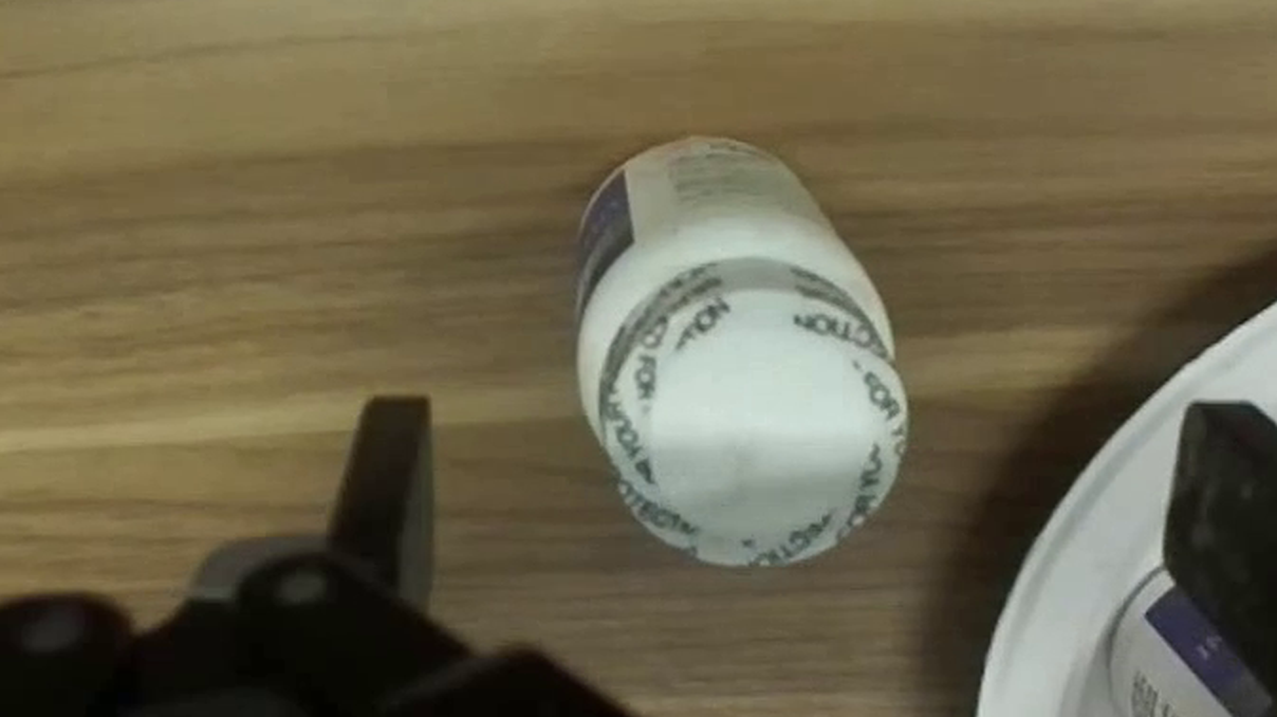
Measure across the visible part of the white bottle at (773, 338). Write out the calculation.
Physical size ≈ 4.3 cm
Endpoints: (581, 403), (881, 303)
Size in pixels = sqrt((881 - 581)^2 + (403 - 303)^2) = 316 px
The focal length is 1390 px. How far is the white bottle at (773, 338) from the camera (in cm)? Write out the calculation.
Depth = focal length * physical size / size in pixels = 1390 * 4.3 / 316 = 18.9 cm
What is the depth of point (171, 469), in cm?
27.6
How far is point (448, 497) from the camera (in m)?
0.28
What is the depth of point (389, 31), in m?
0.25
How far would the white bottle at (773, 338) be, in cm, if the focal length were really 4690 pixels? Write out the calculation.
Depth = focal length * physical size / size in pixels = 4690 * 4.3 / 316 = 63.8 cm
